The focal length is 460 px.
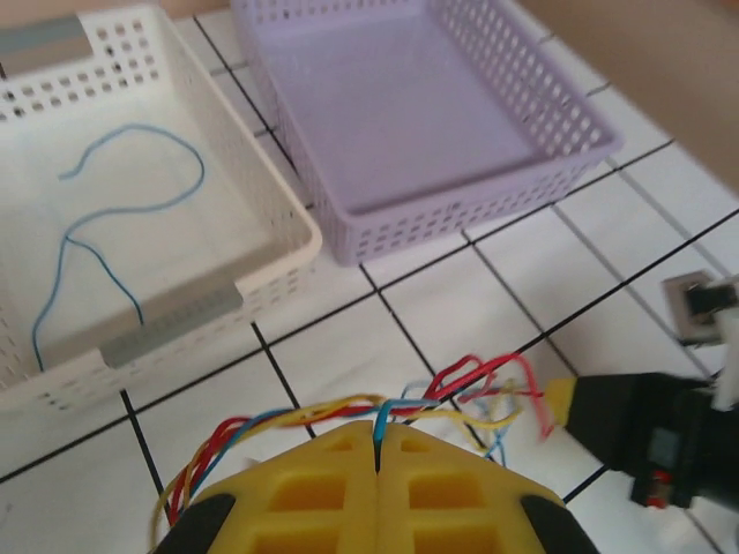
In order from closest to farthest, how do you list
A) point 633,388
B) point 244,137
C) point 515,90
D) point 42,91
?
point 633,388
point 244,137
point 42,91
point 515,90

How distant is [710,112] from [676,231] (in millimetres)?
184

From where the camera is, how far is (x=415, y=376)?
1.126 ft

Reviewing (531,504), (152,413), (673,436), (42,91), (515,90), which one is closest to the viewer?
(531,504)

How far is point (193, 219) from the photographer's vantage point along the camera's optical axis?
383 millimetres

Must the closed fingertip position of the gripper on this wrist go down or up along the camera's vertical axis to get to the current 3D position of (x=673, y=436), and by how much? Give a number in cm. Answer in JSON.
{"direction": "down", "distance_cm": 4.6}

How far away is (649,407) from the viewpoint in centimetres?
25.6

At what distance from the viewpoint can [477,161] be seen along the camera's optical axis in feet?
1.481

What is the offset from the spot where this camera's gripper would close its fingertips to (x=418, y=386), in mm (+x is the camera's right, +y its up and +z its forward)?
(37, -45, 246)

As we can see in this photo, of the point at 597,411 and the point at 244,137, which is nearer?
the point at 597,411

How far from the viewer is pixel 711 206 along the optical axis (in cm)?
46.4

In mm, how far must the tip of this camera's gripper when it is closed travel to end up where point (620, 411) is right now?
227

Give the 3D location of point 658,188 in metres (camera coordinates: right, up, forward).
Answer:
(0.301, 0.094, 0.467)

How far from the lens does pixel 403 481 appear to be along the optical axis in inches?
2.70

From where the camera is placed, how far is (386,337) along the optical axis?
1.167 ft

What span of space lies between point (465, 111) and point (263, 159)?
260mm

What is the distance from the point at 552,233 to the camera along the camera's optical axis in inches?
16.67

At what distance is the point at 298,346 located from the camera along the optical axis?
34.4 cm

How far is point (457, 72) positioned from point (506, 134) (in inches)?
3.98

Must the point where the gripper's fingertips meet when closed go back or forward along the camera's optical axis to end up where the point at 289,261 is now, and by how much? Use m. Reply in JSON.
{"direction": "forward", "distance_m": 0.190}

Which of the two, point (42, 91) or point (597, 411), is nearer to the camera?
point (597, 411)

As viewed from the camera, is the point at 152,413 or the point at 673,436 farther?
the point at 152,413

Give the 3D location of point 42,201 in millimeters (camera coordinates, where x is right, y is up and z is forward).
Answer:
(-269, 65, 374)

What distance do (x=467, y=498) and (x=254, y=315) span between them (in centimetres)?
28.2

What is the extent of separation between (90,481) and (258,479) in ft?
0.942

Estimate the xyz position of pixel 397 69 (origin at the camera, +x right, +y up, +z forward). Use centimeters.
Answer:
(3.4, 23.2, 50.3)

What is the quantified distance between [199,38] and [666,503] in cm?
57.3
